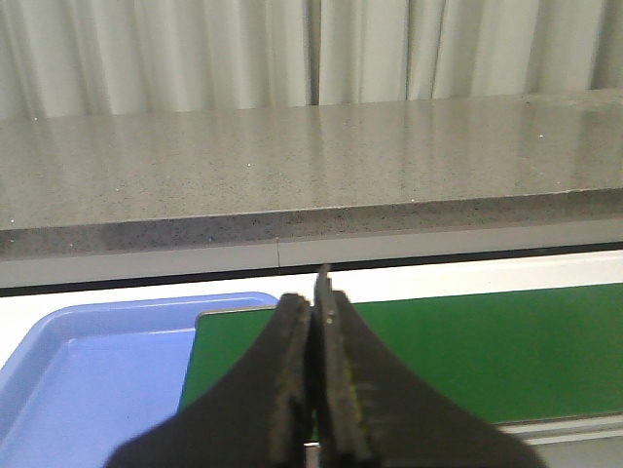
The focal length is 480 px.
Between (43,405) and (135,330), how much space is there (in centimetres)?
11.2

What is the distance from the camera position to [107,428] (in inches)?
16.54

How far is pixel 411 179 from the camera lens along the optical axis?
0.676m

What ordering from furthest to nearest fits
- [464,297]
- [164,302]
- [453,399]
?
[164,302]
[464,297]
[453,399]

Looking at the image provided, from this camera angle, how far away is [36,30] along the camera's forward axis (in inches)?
41.92

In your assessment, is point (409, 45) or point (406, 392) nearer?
point (406, 392)

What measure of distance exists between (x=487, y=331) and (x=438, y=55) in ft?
3.025

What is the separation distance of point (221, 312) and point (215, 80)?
33.65 inches

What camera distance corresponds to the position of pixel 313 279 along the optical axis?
2.050 feet

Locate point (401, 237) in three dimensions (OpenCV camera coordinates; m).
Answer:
(0.117, 0.033, 0.628)

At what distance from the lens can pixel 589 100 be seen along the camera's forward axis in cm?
104.4

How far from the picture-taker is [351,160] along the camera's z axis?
2.540ft

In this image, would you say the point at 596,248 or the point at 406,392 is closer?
the point at 406,392

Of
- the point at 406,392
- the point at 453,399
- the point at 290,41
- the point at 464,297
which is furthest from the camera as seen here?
the point at 290,41

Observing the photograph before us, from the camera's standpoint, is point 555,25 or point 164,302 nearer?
point 164,302

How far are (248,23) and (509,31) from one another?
24.96 inches

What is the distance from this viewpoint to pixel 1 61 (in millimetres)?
1101

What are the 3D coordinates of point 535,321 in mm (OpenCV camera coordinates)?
(195, 95, 420)

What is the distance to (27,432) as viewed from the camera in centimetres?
42.0

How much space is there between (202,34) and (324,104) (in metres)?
0.332

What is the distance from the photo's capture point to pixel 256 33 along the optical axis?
113.4 cm

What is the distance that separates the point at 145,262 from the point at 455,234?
1.333 ft

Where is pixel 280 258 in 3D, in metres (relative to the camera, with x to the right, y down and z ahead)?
(-0.042, 0.062, 0.635)
